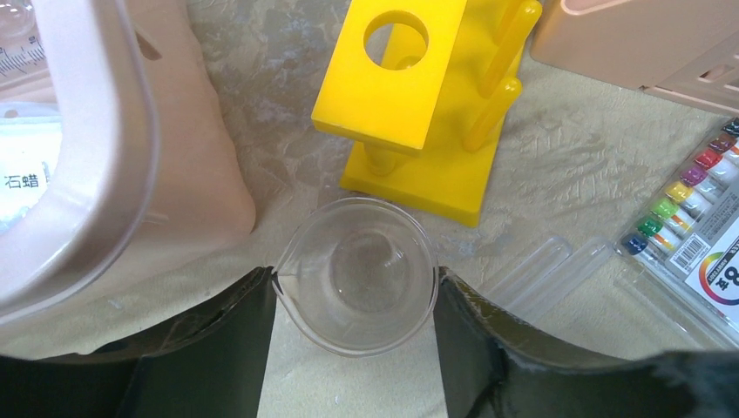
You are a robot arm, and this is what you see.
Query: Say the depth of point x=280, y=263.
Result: Approximately 0.202 m
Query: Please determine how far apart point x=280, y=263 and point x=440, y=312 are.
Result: Approximately 0.102 m
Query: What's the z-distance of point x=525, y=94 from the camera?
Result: Approximately 0.214 m
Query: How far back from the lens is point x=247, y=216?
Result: Approximately 0.190 m
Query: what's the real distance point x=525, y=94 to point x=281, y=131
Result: Approximately 0.143 m
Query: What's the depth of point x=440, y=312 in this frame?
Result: Approximately 0.132 m
